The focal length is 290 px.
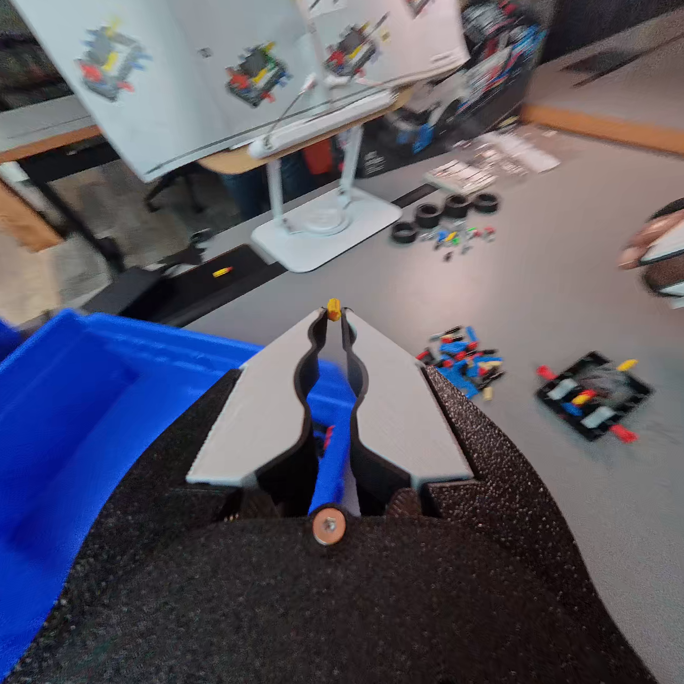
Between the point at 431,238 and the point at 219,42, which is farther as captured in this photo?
the point at 431,238

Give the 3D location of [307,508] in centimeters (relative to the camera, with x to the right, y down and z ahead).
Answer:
(-2.8, 13.5, 23.4)

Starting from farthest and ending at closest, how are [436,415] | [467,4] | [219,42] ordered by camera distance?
[467,4] > [219,42] > [436,415]

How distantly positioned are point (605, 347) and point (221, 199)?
2.340 meters

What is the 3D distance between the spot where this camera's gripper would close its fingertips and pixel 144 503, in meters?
0.113

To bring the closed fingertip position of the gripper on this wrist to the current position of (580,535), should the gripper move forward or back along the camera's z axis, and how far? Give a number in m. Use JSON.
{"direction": "forward", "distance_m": 0.062}

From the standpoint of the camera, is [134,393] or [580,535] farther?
[134,393]

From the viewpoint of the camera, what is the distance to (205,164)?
305 millimetres

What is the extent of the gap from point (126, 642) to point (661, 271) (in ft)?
1.239

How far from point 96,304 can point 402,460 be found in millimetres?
489

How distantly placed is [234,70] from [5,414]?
1.240 ft

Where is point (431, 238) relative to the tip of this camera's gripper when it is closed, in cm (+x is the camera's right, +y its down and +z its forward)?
(13.9, -14.7, 29.5)

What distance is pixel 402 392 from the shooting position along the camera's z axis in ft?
0.282

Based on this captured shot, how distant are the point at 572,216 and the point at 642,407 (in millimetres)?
319

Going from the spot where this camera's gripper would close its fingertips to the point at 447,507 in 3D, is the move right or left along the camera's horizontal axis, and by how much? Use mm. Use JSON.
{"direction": "right", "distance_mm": 22}

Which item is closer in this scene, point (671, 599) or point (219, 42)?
point (671, 599)

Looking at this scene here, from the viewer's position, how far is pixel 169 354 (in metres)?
0.282

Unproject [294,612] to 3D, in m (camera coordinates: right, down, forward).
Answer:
(-0.007, 0.040, 0.042)

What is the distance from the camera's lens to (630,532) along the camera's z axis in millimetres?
213

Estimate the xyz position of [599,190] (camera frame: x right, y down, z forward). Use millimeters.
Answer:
(425, -249, 473)

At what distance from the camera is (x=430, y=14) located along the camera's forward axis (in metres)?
0.384

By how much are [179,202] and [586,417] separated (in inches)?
101.31

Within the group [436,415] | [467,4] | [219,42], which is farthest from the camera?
[467,4]

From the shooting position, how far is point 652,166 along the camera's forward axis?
1.635ft

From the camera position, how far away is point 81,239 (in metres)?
1.915

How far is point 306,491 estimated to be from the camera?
0.237 metres

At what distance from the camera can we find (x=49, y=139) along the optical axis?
3.513 ft
